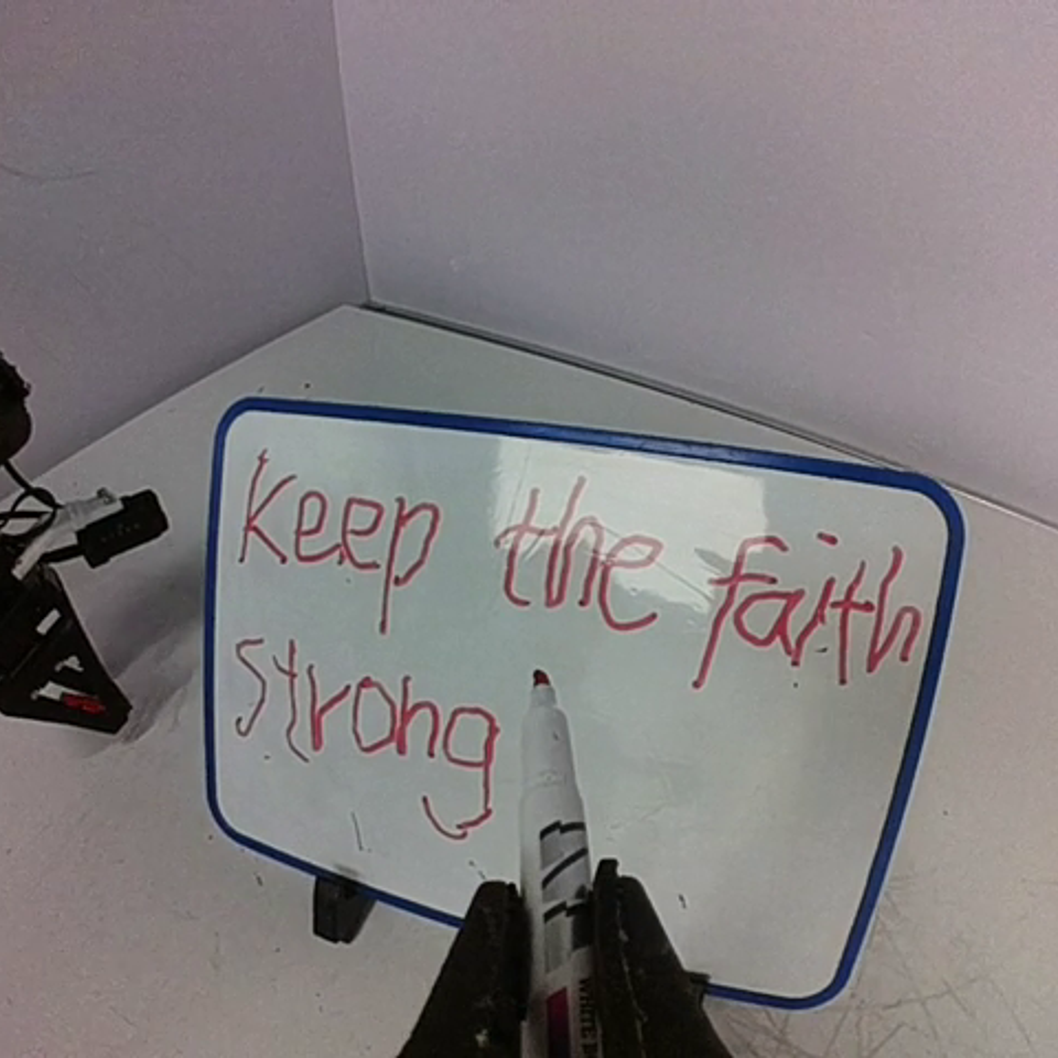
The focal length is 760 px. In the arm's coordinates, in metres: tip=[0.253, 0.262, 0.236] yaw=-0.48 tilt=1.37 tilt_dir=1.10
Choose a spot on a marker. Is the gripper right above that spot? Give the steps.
Marker: at (563, 1030)
Going straight down, the gripper lands at: (570, 916)
Offset right in the image: about -0.001 m
Offset up in the image: about -0.020 m
Image right, in the arm's axes = (cos(yaw), sin(yaw)) = (cos(-0.48), sin(-0.48)) = (0.887, -0.462)
Image up, in the arm's axes = (-sin(yaw), cos(yaw)) = (0.462, 0.887)
Move = offset right * image right + offset up * image up = -0.001 * (0.887, -0.462) + (-0.020) * (0.462, 0.887) = (-0.010, -0.017) m
Target = tip + move = (0.253, 0.262) + (-0.010, -0.017) = (0.243, 0.245) m
Length of the move = sqrt((-0.010)^2 + (-0.017)^2) = 0.01972 m
Lined up (within 0.02 m)? 0.01972 < 0.02, so yes
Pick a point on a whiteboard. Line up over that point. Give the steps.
Whiteboard: at (735, 611)
Going straight down, the gripper lands at: (570, 916)
Offset right in the image: about 0.057 m
Offset up in the image: about 0.141 m
Image right, in the arm's axes = (cos(yaw), sin(yaw)) = (cos(-0.48), sin(-0.48)) = (0.887, -0.462)
Image up, in the arm's axes = (-sin(yaw), cos(yaw)) = (0.462, 0.887)
Move = offset right * image right + offset up * image up = 0.057 * (0.887, -0.462) + 0.141 * (0.462, 0.887) = (0.116, 0.099) m
Target = tip + move = (0.253, 0.262) + (0.116, 0.099) = (0.369, 0.361) m
Length of the move = sqrt(0.116^2 + 0.099^2) = 0.153 m
Lined up already (within 0.02 m)? 0.153 >= 0.02, so no
